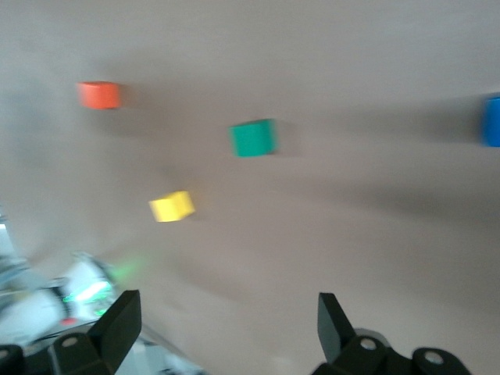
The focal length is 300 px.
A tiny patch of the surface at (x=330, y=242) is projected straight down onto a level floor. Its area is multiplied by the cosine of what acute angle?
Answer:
0 deg
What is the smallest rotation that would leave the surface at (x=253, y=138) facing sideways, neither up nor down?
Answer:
88 deg
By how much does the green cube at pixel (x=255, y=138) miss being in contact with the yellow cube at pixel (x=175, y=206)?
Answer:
17.7 cm
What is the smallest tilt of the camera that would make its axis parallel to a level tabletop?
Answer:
51 deg
